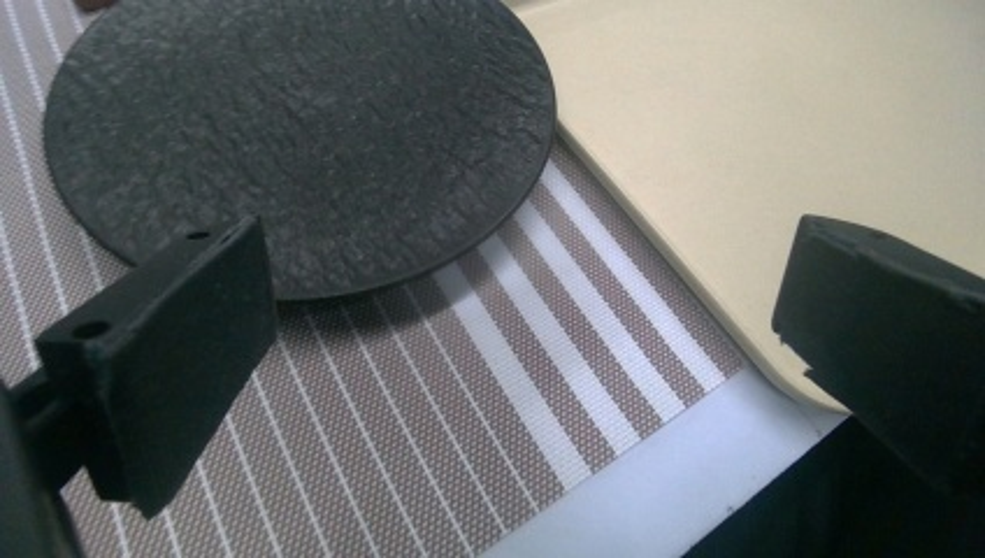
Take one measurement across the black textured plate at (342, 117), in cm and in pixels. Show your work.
Actual size: about 19.5 cm
Edge pixels: (47, 149), (547, 149)
Size in the image = 547 - 47 = 500 px
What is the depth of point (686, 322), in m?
0.21
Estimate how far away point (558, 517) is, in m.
0.17
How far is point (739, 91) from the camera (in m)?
0.27
